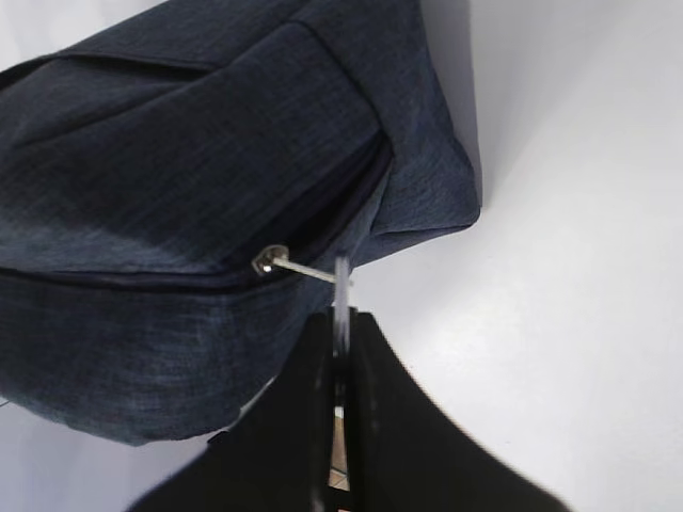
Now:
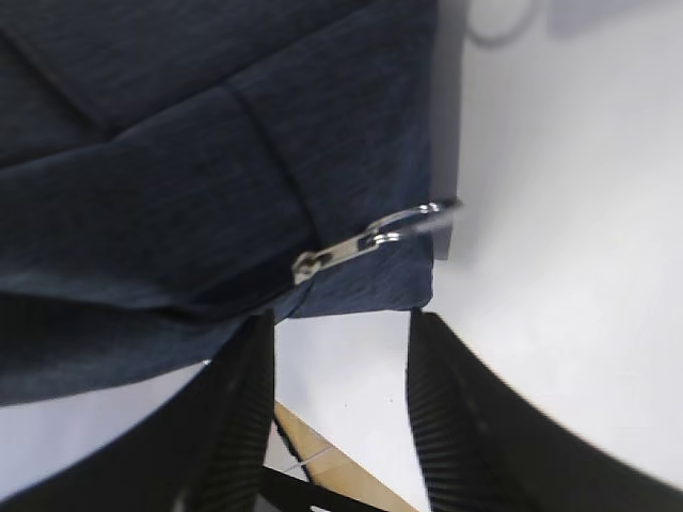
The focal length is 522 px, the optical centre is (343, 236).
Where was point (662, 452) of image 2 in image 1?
[649, 337]
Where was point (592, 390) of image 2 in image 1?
[585, 297]
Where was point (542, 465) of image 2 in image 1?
on the gripper
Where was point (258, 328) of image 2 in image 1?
on the gripper
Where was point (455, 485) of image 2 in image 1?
on the gripper
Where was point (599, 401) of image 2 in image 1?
[591, 305]
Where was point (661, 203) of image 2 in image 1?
[616, 121]
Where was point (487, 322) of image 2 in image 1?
[489, 260]
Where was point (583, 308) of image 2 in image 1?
[567, 226]
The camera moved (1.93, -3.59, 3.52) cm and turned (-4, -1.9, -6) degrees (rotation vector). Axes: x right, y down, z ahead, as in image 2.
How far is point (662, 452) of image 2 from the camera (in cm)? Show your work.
Match in image 1: (649, 337)
Lens distortion: small
Corrected for the turn = (649, 337) rotated by (4, 1.9, 6) degrees = (658, 334)
Disparity in y = 334 - 452 = -118 px
Pixels from centre = 334 - 236 = 98 px
Depth = (focal length * move down - pixels from centre * move ahead) / disparity = (522 * (-3.59) - 98 * 3.52) / (-118) = (-1873.98 - 344.96) / (-118) = -2218.94 / (-118) = 18.8 cm
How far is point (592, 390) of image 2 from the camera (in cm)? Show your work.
Match in image 1: (585, 297)
Lens distortion: small
Corrected for the turn = (585, 297) rotated by (4, 1.9, 6) degrees = (599, 287)
Disparity in y = 287 - 390 = -103 px
Pixels from centre = 287 - 236 = 51 px
Depth = (focal length * move down - pixels from centre * move ahead) / disparity = (522 * (-3.59) - 51 * 3.52) / (-103) = (-1873.98 - 179.52) / (-103) = -2053.5 / (-103) = 19.9 cm
